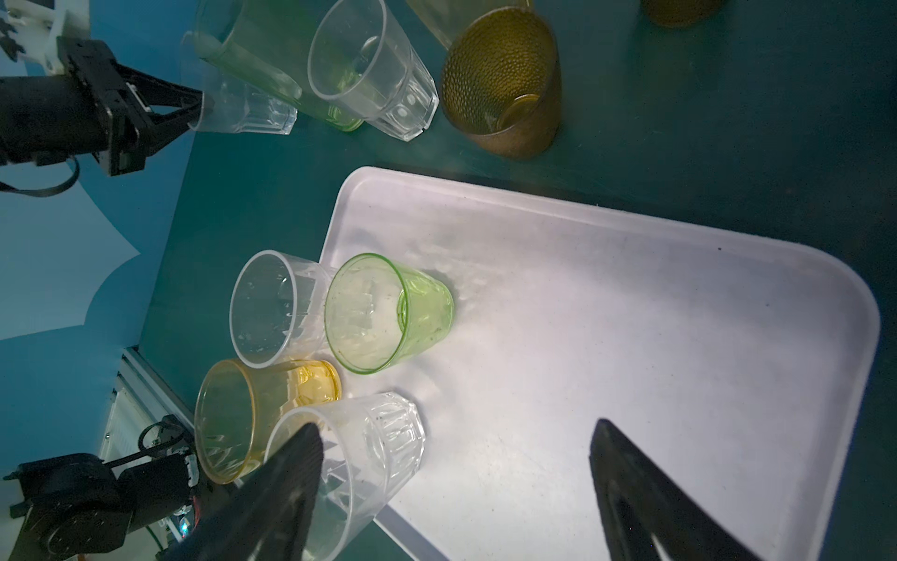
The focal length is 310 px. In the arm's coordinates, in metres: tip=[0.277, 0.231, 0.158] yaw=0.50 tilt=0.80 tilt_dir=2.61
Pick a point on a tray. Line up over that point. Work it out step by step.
Tray: at (705, 335)
Spot straight below the gripper: (547, 383)
Error right in the picture ≈ 0.092 m
Error up in the picture ≈ 0.031 m
Picture right, in the arm's axes = (cos(yaw), sin(yaw)) = (cos(0.50), sin(0.50)) = (0.878, 0.479)
Picture up, in the arm's axes = (-sin(yaw), cos(yaw)) = (-0.479, 0.878)
Move = error right × picture right + error up × picture up = 0.092 × (0.878, 0.479) + 0.031 × (-0.479, 0.878) = (0.066, 0.071) m
Goal = tip + move = (0.277, 0.231) + (0.066, 0.071) = (0.343, 0.302) m
Length of the move = √(0.066² + 0.071²) = 0.097 m
Lined up before moving (within 0.02 m)? 0.097 ≥ 0.02, so no
